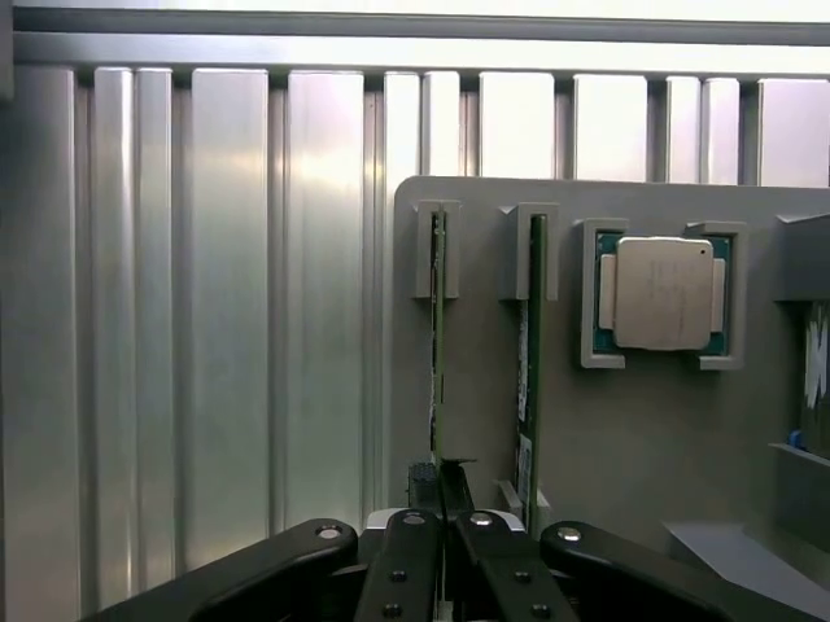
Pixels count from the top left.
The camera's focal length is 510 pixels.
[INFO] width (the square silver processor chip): 1.5 inches.
